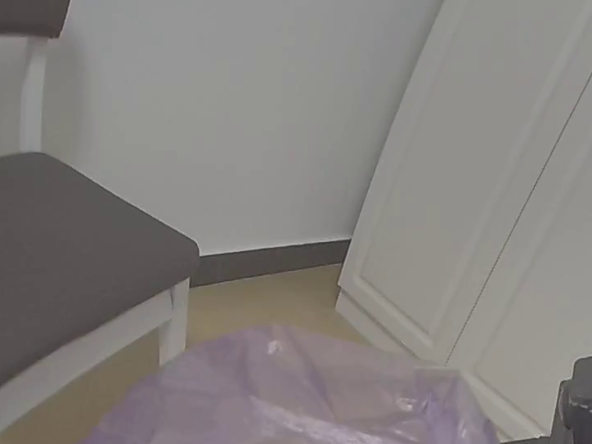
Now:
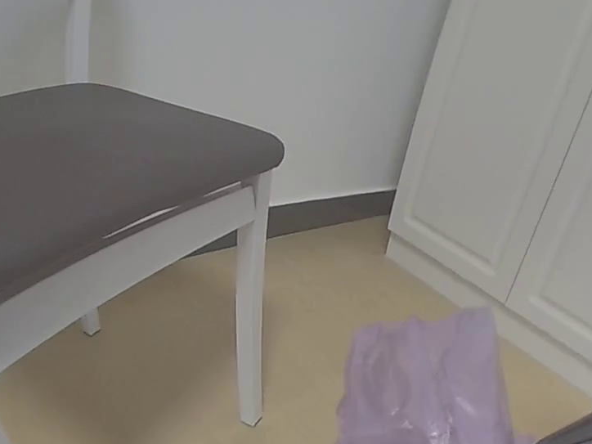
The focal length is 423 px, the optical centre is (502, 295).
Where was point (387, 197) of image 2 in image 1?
[342, 248]
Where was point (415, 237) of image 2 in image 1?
[362, 297]
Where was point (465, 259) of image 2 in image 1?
[407, 325]
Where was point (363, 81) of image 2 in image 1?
[326, 134]
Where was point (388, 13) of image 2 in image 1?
[356, 69]
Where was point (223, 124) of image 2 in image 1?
[147, 225]
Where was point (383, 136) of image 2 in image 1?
[345, 187]
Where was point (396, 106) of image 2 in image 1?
[359, 159]
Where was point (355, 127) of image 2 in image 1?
[316, 179]
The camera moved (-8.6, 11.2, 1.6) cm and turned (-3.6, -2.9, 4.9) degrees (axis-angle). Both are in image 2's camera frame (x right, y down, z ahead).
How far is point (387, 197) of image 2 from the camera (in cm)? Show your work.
Match in image 1: (342, 248)
Lens distortion: too large to triangulate
Estimated depth ~ 135.4 cm
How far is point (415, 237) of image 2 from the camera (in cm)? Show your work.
Match in image 1: (362, 297)
Lens distortion: small
Corrected for the turn = (362, 297) rotated by (3.6, 2.9, -4.9) degrees = (385, 281)
Shift in y = 281 - 237 = 44 px
Pixels from centre = 281 - 295 = -14 px
Depth = (focal length * move down - pixels from centre * move ahead) / shift = (423 * 11.2 - (-14) * 1.6) / 44 = (4737.6 - (-22.4)) / 44 = 4760 / 44 = 108.2 cm
